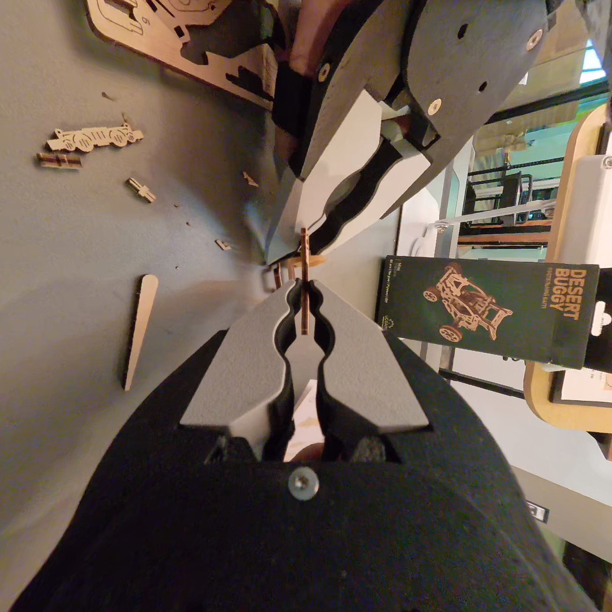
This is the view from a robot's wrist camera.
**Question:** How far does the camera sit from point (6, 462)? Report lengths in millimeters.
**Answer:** approx. 92 mm

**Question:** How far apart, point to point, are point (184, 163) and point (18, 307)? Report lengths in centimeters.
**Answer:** approx. 8.9 cm

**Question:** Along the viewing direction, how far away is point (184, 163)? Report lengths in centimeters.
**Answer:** approx. 12.5 cm

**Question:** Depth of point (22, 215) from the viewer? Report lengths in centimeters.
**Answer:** approx. 8.8 cm

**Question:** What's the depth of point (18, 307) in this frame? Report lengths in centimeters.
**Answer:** approx. 9.0 cm

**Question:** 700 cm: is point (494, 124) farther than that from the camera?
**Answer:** no

